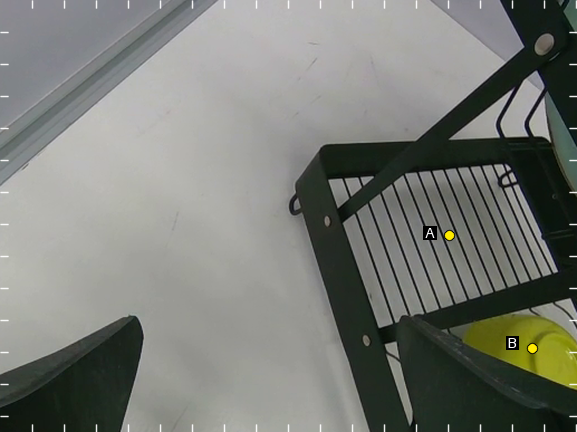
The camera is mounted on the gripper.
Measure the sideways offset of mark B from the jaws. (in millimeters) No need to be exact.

206 mm right

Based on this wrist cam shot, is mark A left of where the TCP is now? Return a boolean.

false

